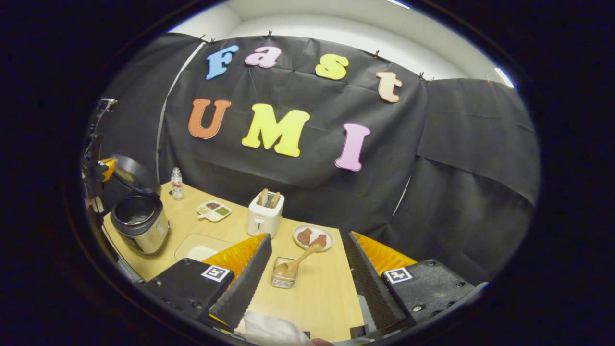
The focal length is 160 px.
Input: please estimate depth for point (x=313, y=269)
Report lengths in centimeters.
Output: 50.6 cm
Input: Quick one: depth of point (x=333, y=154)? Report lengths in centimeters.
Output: 90.3 cm
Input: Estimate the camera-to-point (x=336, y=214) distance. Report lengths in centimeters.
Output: 97.7 cm
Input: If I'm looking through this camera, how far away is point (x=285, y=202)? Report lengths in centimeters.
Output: 96.0 cm
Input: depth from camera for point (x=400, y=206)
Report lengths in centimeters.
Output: 92.4 cm
